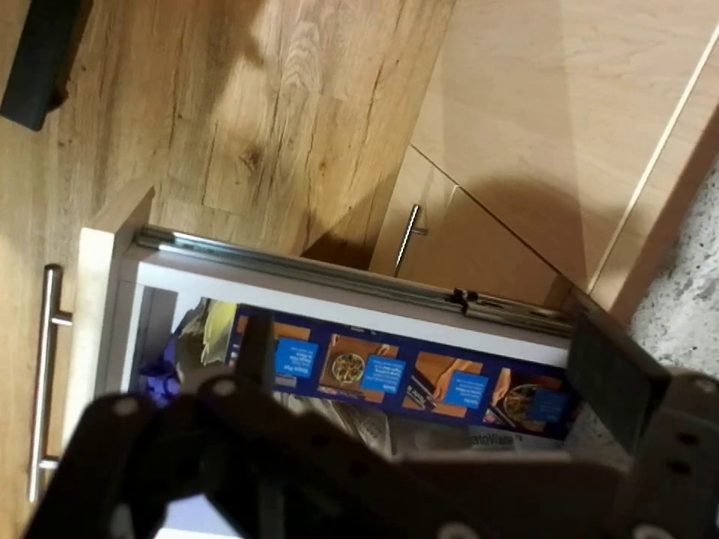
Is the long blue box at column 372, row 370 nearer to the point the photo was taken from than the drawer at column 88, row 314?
No
